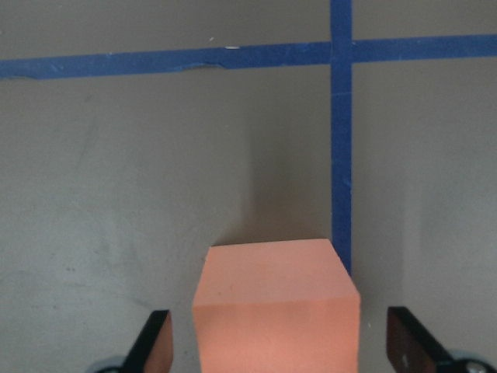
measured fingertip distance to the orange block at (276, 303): 34 millimetres
